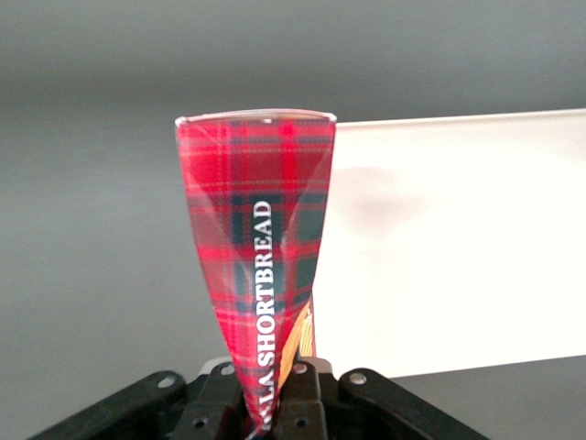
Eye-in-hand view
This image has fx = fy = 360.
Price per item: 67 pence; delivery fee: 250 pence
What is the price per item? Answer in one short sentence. The price per item is 67 pence.
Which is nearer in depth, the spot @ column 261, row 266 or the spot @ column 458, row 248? the spot @ column 261, row 266
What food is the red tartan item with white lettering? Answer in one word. Shortbread
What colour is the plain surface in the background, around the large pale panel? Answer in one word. Grey
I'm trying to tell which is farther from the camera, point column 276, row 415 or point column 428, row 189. point column 428, row 189
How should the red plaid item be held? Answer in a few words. Gently, to avoid crushing it
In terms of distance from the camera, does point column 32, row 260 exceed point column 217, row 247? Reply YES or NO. YES
